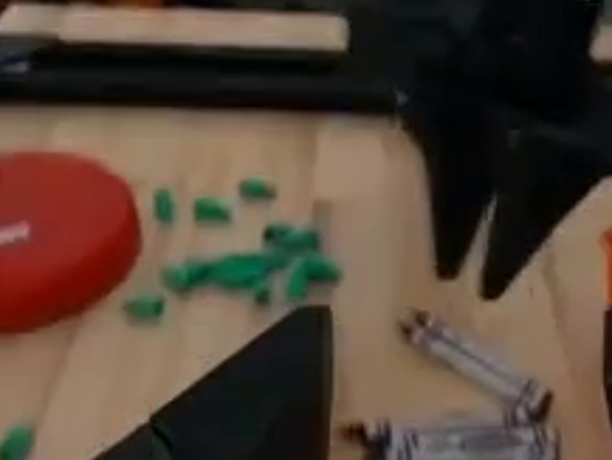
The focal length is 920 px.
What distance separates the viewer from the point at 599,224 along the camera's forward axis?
56.5 centimetres

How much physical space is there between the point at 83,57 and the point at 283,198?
0.771 ft

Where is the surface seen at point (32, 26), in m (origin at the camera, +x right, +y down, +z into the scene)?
(-0.234, -0.176, 0.812)

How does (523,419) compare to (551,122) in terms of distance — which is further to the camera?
(523,419)

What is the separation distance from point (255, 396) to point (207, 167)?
0.55 metres

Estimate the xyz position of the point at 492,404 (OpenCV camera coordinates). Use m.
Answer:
(0.091, 0.085, 0.440)

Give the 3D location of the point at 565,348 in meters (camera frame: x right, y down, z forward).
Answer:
(0.138, 0.063, 0.475)

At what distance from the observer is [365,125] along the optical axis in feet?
2.20

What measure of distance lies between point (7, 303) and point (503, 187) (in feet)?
0.87

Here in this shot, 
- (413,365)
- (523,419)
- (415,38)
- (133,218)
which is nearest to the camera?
(415,38)

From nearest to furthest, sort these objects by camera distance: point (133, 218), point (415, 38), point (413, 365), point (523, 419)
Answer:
point (415, 38), point (523, 419), point (413, 365), point (133, 218)

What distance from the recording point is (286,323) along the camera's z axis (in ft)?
0.33

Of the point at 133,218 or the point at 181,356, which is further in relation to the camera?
the point at 133,218

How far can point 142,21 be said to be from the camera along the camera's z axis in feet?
2.65

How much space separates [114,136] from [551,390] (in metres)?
0.36

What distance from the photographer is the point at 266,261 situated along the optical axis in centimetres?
52.8

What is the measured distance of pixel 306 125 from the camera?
67.0 centimetres

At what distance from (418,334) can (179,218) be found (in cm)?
17.9

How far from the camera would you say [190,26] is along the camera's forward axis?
31.60 inches

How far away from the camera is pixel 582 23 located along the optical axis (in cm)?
33.8

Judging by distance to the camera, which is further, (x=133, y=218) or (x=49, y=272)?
(x=133, y=218)

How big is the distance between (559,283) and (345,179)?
0.543 ft

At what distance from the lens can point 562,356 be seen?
0.47 meters
